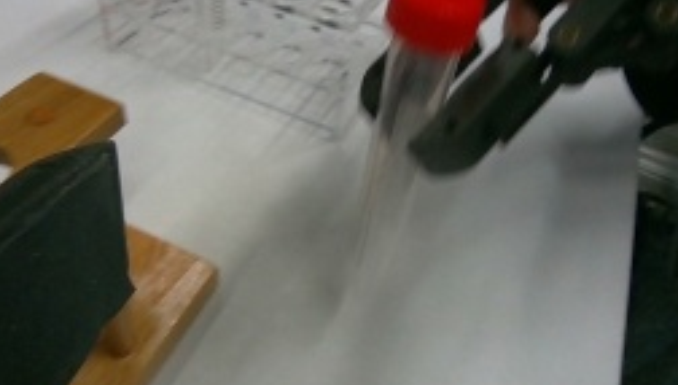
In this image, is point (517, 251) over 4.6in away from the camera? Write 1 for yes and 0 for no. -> 1
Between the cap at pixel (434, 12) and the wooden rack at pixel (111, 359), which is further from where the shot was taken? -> wooden rack
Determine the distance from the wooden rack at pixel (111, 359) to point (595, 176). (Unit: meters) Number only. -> 0.255
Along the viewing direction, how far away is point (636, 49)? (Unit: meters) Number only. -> 0.139
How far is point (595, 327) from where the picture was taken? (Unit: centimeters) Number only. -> 25.4
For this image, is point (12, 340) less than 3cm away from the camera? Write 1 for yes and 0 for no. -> 0
